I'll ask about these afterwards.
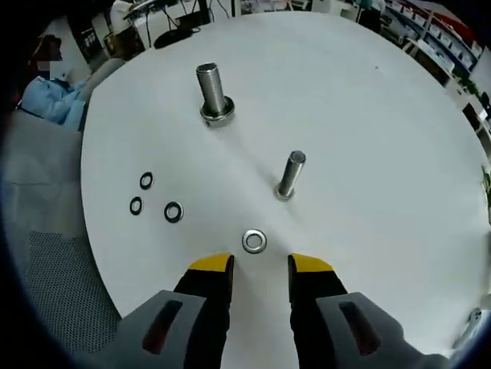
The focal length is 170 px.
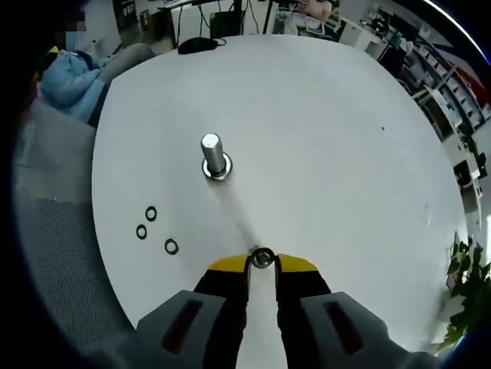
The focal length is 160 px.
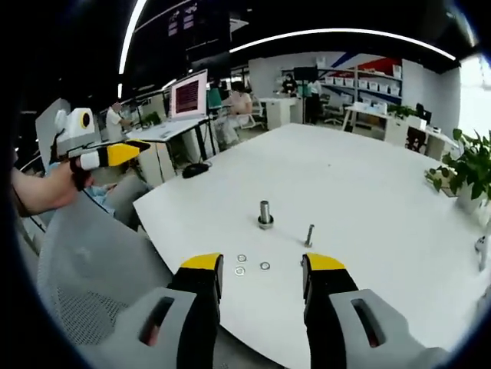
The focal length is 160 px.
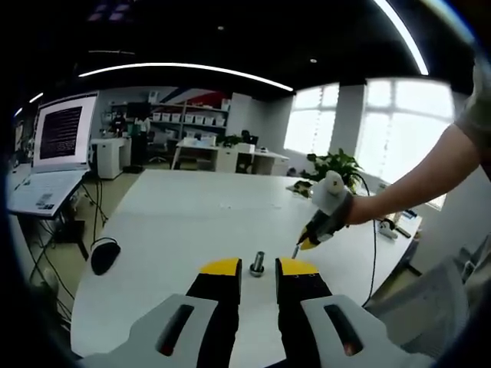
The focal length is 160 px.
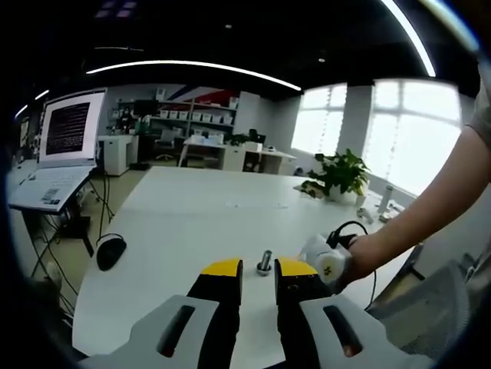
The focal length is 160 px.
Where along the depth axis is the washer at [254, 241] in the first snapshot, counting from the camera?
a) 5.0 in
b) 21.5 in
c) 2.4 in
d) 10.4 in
a
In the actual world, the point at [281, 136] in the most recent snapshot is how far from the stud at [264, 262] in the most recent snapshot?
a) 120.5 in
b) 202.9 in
b
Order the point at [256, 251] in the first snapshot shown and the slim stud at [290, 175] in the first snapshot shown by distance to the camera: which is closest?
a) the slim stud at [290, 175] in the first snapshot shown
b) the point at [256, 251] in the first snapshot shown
a
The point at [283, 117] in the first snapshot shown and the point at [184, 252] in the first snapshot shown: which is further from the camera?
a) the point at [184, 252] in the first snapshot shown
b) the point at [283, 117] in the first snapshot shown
b
